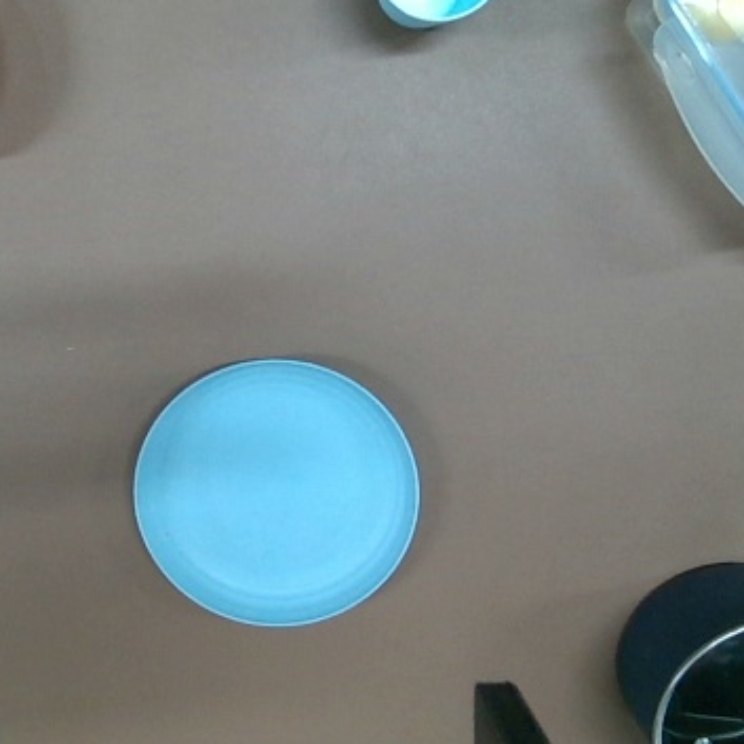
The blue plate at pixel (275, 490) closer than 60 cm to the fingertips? yes
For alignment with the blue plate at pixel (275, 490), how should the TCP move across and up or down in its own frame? 0.3 cm right, 5.5 cm down
